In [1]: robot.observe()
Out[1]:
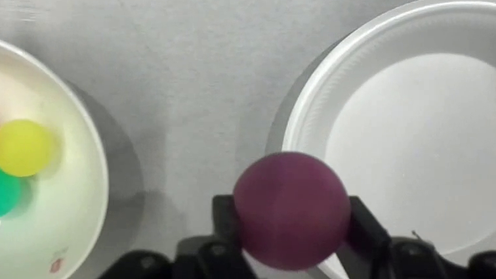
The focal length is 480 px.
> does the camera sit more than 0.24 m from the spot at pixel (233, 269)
no
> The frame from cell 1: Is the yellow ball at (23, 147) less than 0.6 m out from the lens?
yes
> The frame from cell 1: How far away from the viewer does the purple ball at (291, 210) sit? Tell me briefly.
Roughly 0.152 m.
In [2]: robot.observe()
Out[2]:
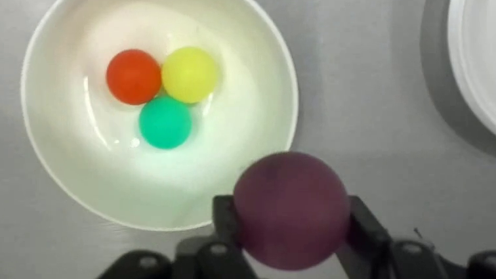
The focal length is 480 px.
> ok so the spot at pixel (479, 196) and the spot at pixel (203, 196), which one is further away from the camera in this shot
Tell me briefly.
The spot at pixel (479, 196).
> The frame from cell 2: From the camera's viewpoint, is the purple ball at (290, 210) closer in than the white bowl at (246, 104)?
yes
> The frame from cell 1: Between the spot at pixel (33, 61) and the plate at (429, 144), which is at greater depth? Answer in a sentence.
The plate at (429, 144) is the farther one.
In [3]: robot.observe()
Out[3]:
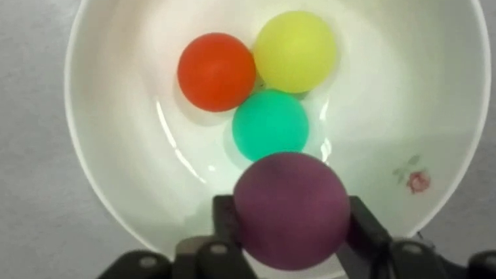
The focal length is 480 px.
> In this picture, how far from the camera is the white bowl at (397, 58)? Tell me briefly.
Depth: 0.252 m.
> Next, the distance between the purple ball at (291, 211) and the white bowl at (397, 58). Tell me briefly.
Looks like 0.133 m.
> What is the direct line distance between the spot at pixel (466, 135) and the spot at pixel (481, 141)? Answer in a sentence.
I'd say 0.085 m.
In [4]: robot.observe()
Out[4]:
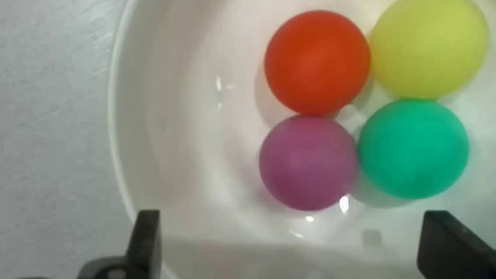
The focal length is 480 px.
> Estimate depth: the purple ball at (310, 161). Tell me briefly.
Close to 0.184 m.
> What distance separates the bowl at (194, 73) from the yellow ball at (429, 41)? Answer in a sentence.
I get 0.086 m.
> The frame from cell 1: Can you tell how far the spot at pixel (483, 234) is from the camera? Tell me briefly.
0.389 m or so.
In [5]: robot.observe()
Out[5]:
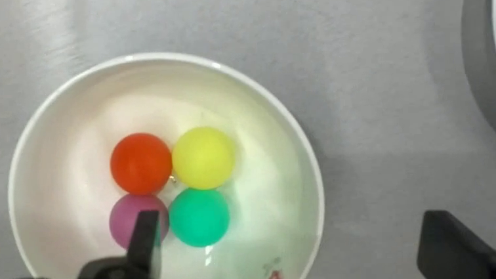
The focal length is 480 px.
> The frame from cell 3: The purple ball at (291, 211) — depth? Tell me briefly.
0.151 m, roughly.
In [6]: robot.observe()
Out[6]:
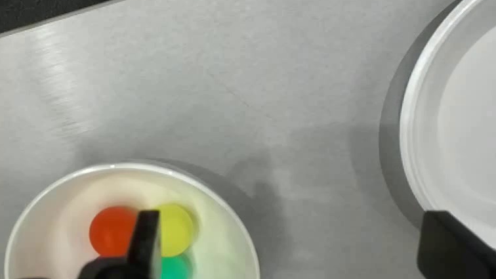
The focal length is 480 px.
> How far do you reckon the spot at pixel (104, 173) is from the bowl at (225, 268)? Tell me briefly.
Roughly 0.122 m in a straight line.
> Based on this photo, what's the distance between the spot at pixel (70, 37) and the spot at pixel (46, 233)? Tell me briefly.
Around 0.146 m.
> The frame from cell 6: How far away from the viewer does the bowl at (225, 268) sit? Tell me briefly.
About 0.378 m.
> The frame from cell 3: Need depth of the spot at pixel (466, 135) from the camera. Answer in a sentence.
The spot at pixel (466, 135) sits about 0.219 m away.
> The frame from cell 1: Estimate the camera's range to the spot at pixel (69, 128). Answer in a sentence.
Its depth is about 0.327 m.
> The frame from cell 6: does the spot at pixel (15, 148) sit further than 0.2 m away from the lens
yes
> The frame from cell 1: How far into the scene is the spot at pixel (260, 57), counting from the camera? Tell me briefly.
About 0.348 m from the camera.
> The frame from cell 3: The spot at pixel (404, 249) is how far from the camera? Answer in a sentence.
The camera is 0.129 m from the spot at pixel (404, 249).
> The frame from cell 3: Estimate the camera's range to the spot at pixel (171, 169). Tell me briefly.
0.264 m, roughly.
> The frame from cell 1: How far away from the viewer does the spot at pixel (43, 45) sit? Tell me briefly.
Maybe 0.333 m.
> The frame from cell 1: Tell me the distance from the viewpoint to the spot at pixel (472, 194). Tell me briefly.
0.383 m or so.
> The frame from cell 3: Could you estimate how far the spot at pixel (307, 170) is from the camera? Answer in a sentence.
I'd say 0.164 m.
